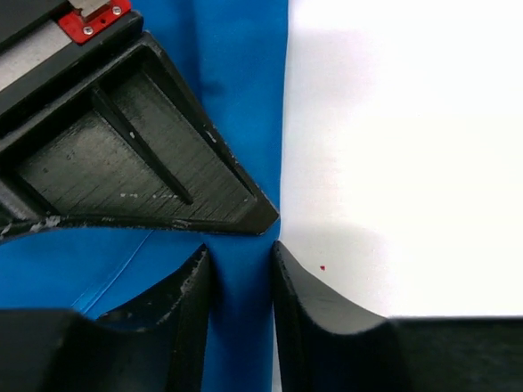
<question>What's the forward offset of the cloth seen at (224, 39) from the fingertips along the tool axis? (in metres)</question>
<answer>0.073 m</answer>
